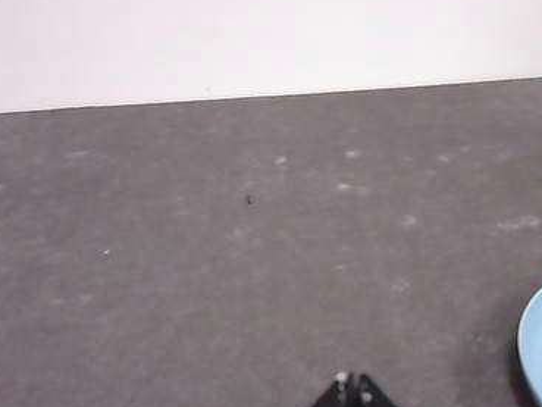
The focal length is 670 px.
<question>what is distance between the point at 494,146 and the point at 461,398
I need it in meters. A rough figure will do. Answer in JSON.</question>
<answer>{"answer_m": 0.35}</answer>
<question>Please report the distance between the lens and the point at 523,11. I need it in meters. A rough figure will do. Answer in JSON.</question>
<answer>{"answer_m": 0.75}</answer>
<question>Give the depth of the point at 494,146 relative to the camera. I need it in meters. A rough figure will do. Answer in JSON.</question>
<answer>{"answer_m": 0.59}</answer>
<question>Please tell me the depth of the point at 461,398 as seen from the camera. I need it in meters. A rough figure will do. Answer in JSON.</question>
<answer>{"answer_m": 0.30}</answer>
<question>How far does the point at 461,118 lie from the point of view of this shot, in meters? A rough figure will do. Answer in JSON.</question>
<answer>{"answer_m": 0.67}</answer>
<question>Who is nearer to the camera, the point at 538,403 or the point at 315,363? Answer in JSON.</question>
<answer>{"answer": "point at 538,403"}</answer>
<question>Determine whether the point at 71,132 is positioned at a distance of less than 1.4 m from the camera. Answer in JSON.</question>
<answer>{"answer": true}</answer>
